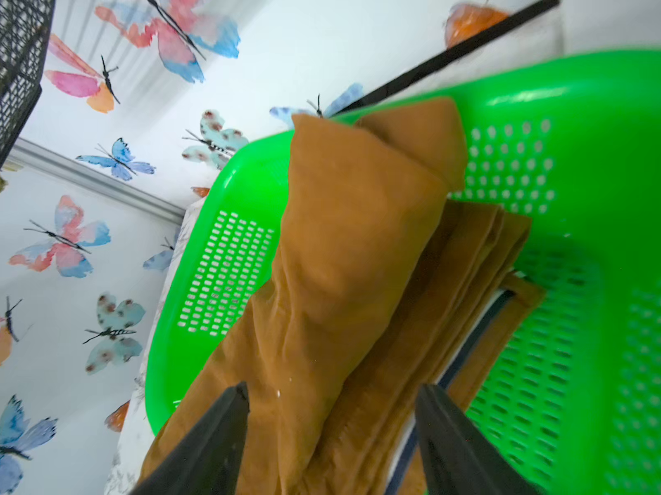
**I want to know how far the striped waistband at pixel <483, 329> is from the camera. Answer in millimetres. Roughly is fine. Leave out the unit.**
152

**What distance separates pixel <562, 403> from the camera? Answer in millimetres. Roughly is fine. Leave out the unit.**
147

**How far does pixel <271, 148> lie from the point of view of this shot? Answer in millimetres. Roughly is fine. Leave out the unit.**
244

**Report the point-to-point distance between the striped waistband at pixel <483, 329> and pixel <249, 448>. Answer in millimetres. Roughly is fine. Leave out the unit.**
133

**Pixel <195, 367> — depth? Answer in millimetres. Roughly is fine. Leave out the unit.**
272

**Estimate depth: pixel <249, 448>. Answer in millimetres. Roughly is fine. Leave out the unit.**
135

